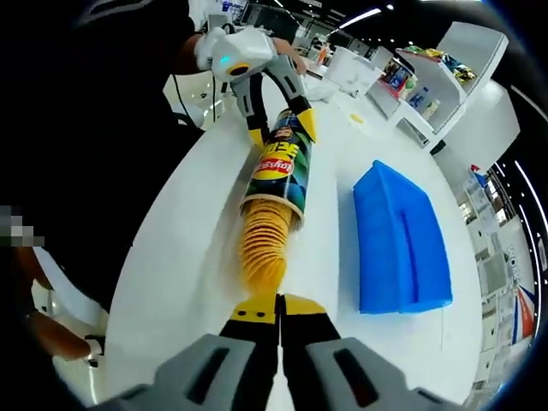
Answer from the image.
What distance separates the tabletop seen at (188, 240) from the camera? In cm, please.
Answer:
Estimated at 17.2 cm.
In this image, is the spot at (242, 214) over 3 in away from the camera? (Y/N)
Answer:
Y.
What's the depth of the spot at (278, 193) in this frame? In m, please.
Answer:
The depth is 0.160 m.
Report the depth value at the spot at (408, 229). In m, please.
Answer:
That's 0.310 m.
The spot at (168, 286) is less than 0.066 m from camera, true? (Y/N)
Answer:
N.
